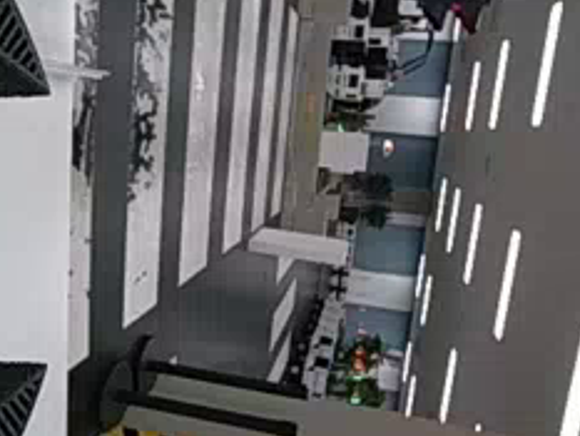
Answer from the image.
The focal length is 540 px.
Seen from the camera, the surface at (434, 292) lies at a depth of 37.6 feet.
Seen from the camera, the surface at (451, 257) lies at a depth of 33.4 feet.
Seen from the camera, the surface at (389, 203) lies at a depth of 44.5 feet.
Seen from the camera, the surface at (536, 6) lies at a depth of 22.0 feet.
